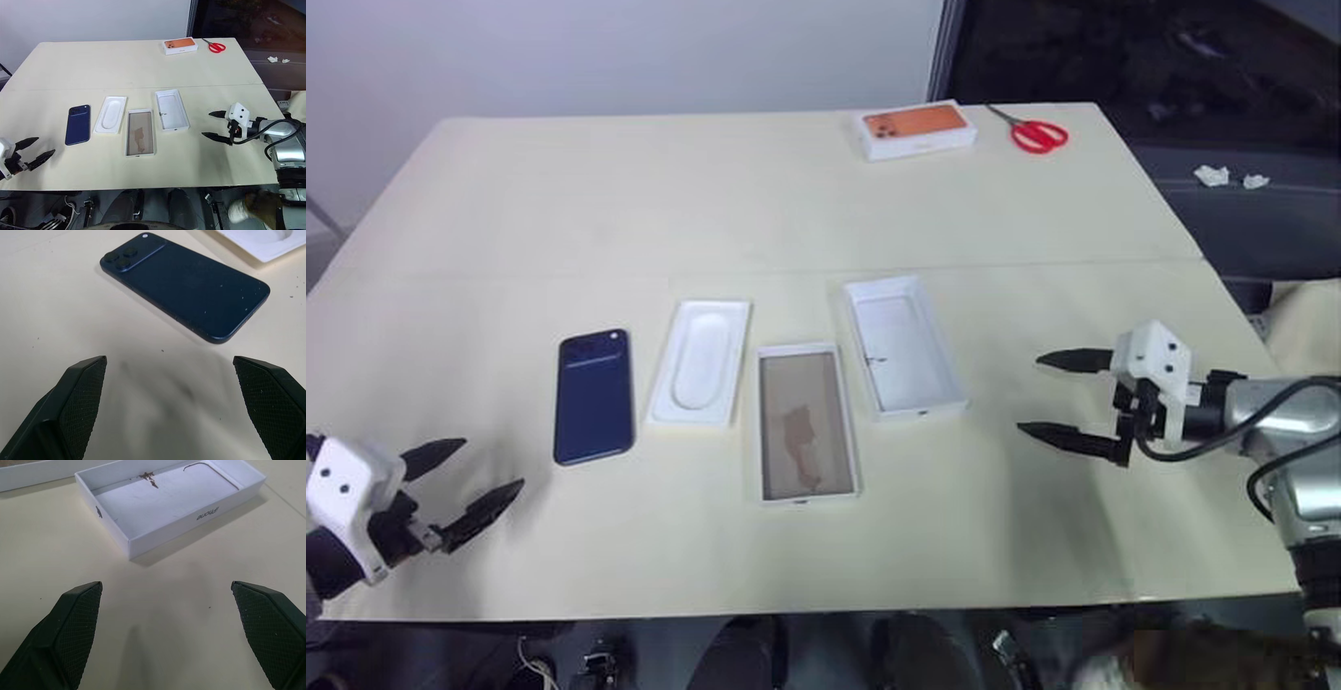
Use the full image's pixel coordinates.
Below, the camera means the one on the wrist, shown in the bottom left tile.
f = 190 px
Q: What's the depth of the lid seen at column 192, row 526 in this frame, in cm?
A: approximately 19 cm
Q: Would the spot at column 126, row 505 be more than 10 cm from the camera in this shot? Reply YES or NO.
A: YES
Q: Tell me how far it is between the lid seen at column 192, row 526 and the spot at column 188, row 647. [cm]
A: approximately 12 cm
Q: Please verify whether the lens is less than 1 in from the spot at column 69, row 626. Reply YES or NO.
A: NO
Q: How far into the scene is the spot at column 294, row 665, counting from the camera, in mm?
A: approximately 61 mm
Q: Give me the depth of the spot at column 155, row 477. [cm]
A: approximately 23 cm
